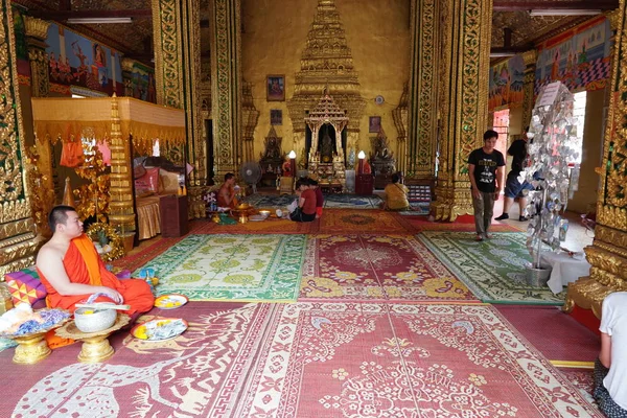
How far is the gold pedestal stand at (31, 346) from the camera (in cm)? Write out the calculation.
Opposite edges: (14, 350), (51, 350)
Physical span ≈ 24.9 cm
Apparent span = 51 − 14 = 37 px
Focal length ≈ 430 px
Distance = focal length × physical span ÷ apparent span = 430 × 24.9 ÷ 37 = 289.4 cm
